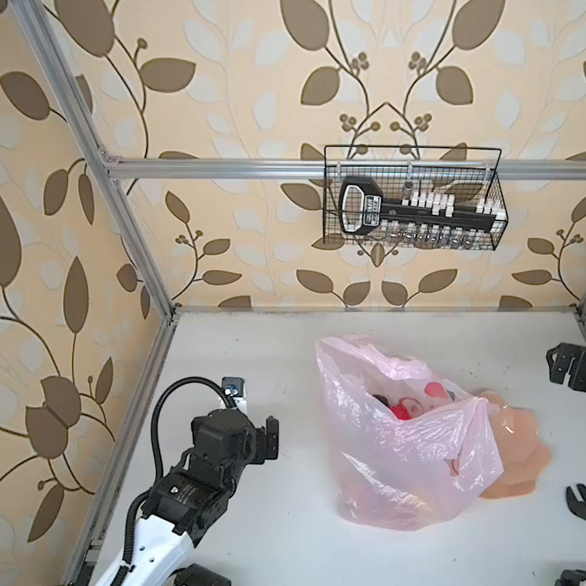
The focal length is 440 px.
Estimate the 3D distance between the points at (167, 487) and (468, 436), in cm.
45.6
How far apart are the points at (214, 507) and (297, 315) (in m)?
0.738
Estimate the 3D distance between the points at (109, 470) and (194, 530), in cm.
58.0
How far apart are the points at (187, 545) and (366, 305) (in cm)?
86.0
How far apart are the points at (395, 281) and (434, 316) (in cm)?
14.6
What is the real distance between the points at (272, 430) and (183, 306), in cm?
69.9
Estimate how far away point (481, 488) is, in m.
0.717
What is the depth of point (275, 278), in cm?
118.5
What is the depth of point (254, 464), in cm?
71.7
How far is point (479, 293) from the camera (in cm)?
122.2
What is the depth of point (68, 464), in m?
0.859
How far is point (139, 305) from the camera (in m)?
1.156
